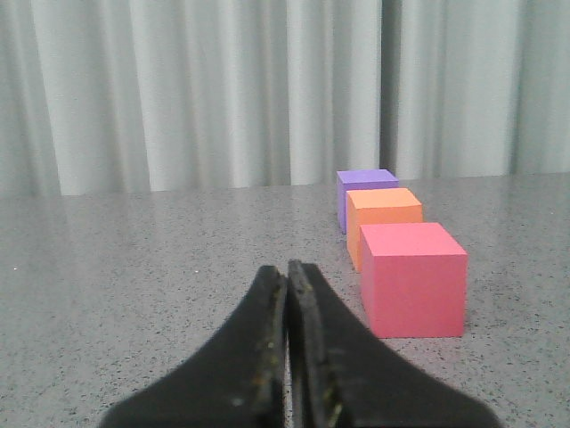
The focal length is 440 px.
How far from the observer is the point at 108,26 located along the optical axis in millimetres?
680

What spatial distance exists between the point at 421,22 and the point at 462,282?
50.5cm

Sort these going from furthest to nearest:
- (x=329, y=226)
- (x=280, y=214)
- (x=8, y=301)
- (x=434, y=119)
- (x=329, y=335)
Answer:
(x=434, y=119)
(x=280, y=214)
(x=329, y=226)
(x=8, y=301)
(x=329, y=335)

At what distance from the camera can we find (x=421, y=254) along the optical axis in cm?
28.2

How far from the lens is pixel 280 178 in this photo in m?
0.745

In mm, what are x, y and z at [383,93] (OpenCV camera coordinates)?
(160, -166, 719)

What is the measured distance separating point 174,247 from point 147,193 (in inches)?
10.44

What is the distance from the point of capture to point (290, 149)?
721 mm

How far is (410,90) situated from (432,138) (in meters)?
0.100

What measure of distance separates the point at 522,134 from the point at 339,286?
550 mm

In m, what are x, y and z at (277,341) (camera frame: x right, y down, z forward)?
(-0.002, 0.028, 0.084)

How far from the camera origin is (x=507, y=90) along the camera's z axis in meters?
0.688

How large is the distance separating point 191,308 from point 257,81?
441 mm

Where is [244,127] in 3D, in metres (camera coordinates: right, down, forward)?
(-0.066, -0.107, 0.699)

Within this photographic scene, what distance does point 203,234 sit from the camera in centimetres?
51.4

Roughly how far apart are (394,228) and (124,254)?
0.954ft

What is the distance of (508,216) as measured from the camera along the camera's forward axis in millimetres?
529

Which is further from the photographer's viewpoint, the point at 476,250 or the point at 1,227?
the point at 1,227

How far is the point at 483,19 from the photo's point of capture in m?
0.675

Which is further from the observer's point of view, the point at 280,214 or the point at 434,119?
the point at 434,119

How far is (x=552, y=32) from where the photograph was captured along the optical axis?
2.249ft

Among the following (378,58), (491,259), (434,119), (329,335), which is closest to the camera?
(329,335)

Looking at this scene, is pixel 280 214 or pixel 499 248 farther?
pixel 280 214
